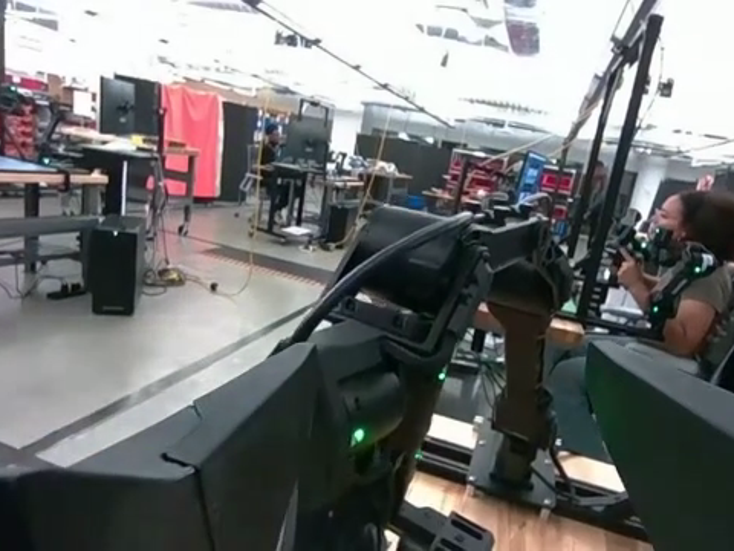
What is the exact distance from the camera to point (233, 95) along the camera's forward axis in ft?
19.099

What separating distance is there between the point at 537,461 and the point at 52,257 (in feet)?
12.406

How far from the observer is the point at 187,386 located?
2.649 metres

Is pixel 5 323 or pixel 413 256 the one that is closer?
pixel 413 256

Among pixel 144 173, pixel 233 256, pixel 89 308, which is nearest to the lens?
pixel 89 308

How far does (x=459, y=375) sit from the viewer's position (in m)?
2.721

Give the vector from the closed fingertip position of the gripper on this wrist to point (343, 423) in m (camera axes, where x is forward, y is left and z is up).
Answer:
(0.113, 0.030, -0.046)

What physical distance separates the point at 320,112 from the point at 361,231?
5.632 meters

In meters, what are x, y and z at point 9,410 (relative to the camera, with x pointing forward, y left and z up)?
(2.243, 1.521, -0.581)

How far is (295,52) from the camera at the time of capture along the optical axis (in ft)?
17.976

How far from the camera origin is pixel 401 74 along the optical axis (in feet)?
17.636

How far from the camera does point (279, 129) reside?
576.7 cm

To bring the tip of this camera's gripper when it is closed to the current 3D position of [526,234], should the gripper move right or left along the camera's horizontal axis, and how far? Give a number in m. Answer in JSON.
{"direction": "right", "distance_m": 0.111}

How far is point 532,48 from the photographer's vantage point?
4.851 m

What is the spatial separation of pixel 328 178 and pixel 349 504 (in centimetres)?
555.6

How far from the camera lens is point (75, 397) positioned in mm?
2420

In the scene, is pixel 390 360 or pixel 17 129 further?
pixel 17 129

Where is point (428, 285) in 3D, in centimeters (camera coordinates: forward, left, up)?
(27.1, -3.5, -0.5)

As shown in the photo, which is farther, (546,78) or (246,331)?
(546,78)

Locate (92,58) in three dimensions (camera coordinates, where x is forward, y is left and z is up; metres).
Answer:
(5.237, 2.749, 2.182)

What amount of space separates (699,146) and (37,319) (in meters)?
5.599

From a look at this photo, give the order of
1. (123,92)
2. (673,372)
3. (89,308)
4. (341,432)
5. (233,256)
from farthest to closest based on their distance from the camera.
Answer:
1. (233,256)
2. (123,92)
3. (89,308)
4. (341,432)
5. (673,372)

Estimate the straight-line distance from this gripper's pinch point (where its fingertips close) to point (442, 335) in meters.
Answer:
0.155

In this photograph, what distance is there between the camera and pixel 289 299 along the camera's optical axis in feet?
13.904

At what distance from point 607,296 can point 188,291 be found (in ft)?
10.569

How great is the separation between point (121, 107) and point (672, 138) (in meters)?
4.924

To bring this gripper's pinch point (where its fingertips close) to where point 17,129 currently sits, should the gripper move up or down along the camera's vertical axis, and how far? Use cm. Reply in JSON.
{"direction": "up", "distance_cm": 102.2}
